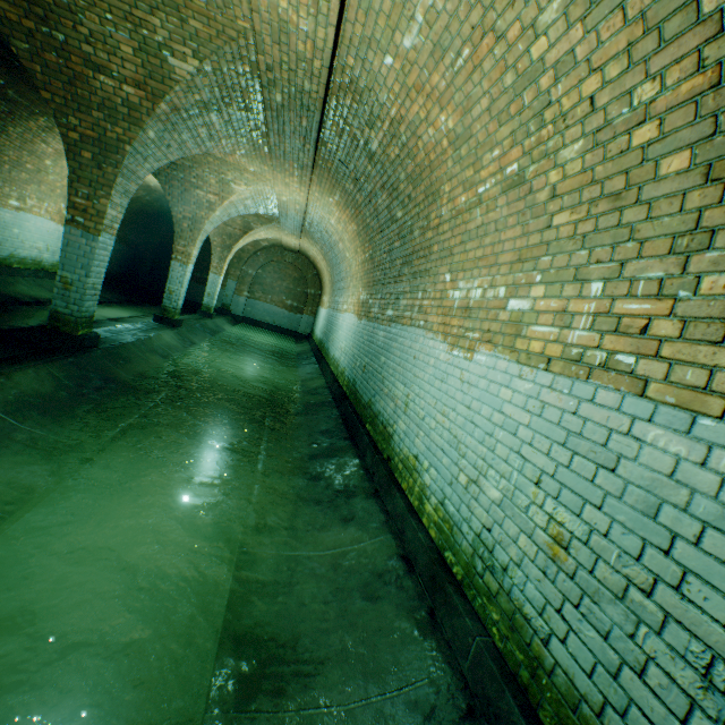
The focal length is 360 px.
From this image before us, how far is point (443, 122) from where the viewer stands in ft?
11.2

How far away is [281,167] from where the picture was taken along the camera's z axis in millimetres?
7371

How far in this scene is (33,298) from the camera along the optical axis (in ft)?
33.3

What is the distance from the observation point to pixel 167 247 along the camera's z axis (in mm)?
19188

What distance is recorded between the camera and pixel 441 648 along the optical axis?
2.22m

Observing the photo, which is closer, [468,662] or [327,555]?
[468,662]

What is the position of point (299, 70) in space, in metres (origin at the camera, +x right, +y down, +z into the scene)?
(-0.72, -3.32, 4.13)

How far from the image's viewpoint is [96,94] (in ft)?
15.6

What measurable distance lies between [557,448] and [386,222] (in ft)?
16.3

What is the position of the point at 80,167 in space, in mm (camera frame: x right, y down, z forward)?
(-4053, -2813, 5219)

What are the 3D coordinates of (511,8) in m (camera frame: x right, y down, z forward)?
(0.92, -2.19, 2.24)

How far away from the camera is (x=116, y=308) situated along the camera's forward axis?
13477mm

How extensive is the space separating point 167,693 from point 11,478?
7.47 ft

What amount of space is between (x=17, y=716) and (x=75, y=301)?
545 centimetres

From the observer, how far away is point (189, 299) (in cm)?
1983

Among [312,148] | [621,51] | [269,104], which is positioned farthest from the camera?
[312,148]

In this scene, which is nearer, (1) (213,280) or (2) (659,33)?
(2) (659,33)

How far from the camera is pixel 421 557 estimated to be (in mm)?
2861

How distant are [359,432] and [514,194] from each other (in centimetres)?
377

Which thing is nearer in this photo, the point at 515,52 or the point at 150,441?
the point at 515,52

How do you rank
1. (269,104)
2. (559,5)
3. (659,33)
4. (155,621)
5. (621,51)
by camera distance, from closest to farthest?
(659,33) < (621,51) < (559,5) < (155,621) < (269,104)

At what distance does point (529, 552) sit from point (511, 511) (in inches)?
10.0

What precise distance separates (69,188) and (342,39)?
14.6 feet
